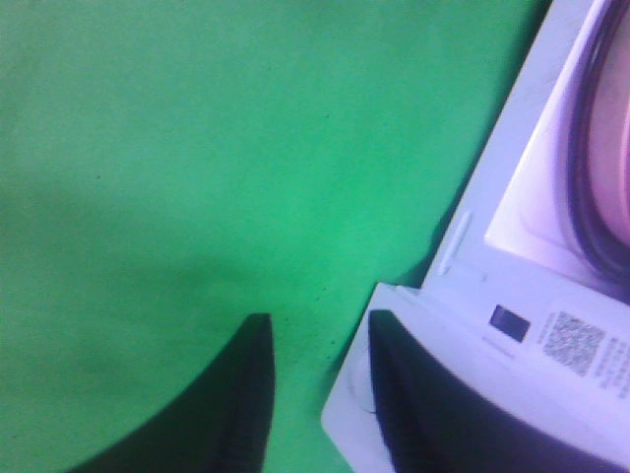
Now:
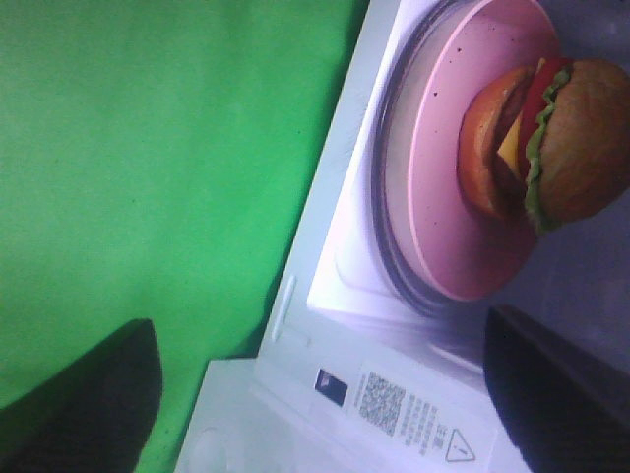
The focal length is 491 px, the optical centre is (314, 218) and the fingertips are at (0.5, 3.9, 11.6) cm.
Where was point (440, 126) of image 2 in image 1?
out of view
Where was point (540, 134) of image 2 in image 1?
out of view
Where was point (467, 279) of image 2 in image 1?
out of view
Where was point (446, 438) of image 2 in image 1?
out of view
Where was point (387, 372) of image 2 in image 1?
[582, 313]
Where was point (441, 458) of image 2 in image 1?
out of view
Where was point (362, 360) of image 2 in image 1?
[550, 299]
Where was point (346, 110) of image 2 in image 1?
[550, 36]
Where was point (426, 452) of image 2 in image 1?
[626, 396]
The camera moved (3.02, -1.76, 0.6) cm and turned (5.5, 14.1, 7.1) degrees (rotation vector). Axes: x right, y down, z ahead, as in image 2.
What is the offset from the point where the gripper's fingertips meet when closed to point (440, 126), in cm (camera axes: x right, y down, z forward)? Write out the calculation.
In image 1: out of view, so can't triangulate
Estimated depth: about 31.8 cm
Right of the camera = (x - centre x) * depth / focal length = (440 - 314) * 31.8 / 491 = 8.2 cm
Down from the camera = (y - centre y) * depth / focal length = (126 - 218) * 31.8 / 491 = -6.0 cm
From the fingertips = (right, down, depth) - fingertips = (8.2, -6.0, 31.8) - (0.5, 3.9, 11.6) = (7.7, -9.9, 20.2) cm
Is that point where the fingertips would close? no
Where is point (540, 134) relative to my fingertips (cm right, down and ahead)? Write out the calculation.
In image 1: out of view, so can't triangulate
Estimated depth: about 28.8 cm
Right of the camera: about 13.1 cm
Down from the camera: about -4.9 cm
From the fingertips = (right, down, depth) - fingertips = (13.1, -4.9, 28.8) - (0.5, 3.9, 11.6) = (12.6, -8.8, 17.2) cm
Is that point where the fingertips would close? no
